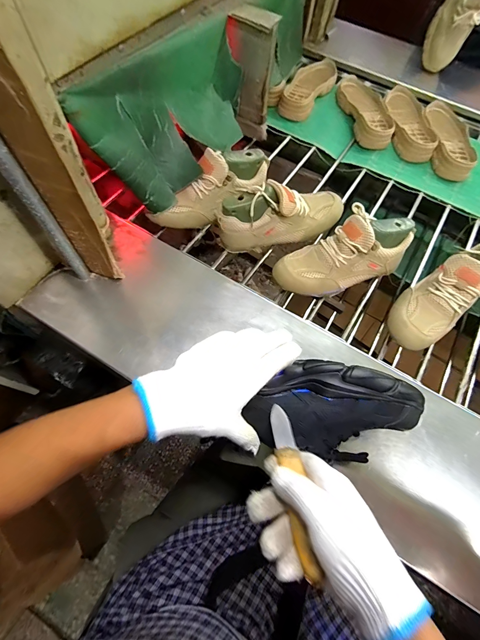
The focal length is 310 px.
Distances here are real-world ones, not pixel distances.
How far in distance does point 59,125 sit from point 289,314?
419mm

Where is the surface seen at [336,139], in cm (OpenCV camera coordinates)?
(24.7, -46.2, 78.2)

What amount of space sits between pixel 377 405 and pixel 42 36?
0.586m

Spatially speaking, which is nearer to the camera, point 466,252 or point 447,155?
point 466,252

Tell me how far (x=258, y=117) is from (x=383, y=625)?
839mm

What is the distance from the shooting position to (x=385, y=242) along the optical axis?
0.542 meters

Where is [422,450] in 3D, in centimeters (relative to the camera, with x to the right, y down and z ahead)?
(26.3, 18.9, 44.1)

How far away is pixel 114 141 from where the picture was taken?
48.6 cm

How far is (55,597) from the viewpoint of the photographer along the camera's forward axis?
0.877 metres

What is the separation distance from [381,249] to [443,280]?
0.375ft

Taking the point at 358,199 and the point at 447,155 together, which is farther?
the point at 358,199

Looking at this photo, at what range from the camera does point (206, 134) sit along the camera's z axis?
62.6 cm

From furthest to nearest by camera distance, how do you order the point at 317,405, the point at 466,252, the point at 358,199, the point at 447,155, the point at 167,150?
the point at 358,199
the point at 447,155
the point at 167,150
the point at 466,252
the point at 317,405

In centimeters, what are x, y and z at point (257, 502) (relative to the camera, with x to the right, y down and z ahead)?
(1.7, 18.1, 30.3)

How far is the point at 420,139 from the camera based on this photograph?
0.761 meters

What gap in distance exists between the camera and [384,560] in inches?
9.90

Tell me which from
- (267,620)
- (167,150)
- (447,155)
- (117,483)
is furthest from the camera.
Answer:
(117,483)

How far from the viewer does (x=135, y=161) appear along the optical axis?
0.520m

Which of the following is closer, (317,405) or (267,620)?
(317,405)

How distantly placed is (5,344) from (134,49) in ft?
2.452

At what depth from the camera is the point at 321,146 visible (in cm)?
77.4

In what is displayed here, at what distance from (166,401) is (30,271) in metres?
0.353

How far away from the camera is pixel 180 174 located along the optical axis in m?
0.600
